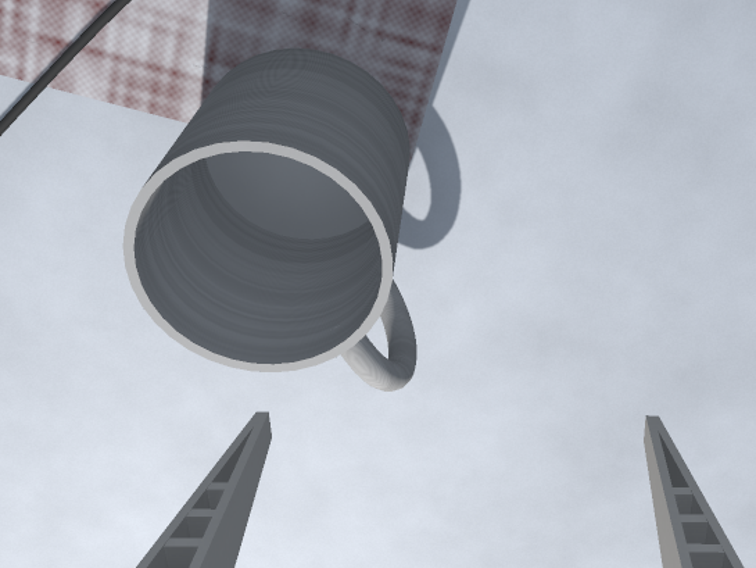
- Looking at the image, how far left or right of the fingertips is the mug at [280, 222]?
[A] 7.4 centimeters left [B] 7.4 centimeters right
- [A] 7.4 centimeters left
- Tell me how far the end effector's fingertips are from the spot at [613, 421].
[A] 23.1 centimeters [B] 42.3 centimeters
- [A] 23.1 centimeters
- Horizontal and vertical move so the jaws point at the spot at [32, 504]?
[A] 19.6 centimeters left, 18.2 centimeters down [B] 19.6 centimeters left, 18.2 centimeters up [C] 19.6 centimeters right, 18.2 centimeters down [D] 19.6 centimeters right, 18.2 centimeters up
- [A] 19.6 centimeters left, 18.2 centimeters down
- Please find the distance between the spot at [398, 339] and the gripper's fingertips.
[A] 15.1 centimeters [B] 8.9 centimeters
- [A] 15.1 centimeters
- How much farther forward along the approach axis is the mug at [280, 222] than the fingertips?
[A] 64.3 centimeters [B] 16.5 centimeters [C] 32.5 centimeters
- [B] 16.5 centimeters
